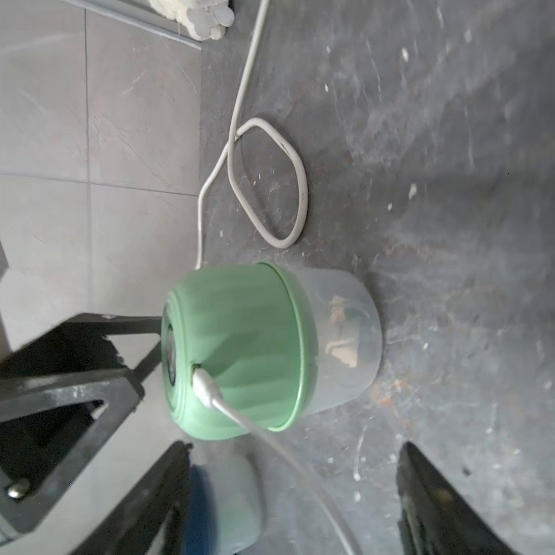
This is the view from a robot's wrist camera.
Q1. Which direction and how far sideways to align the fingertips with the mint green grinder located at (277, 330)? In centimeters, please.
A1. The lateral offset of the mint green grinder located at (277, 330) from the gripper fingertips is 1.1 centimeters left.

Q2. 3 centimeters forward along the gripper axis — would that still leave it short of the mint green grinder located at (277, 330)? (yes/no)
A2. Yes

